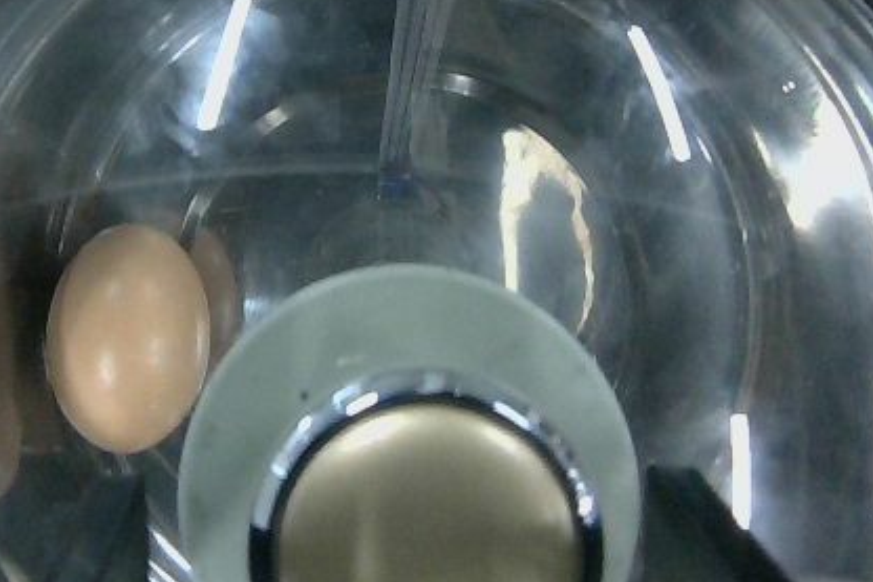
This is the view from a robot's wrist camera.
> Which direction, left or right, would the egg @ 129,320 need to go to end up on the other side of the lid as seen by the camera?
Right
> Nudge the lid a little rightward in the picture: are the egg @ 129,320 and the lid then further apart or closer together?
Further apart
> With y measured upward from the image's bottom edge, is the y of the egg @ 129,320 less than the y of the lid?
Yes
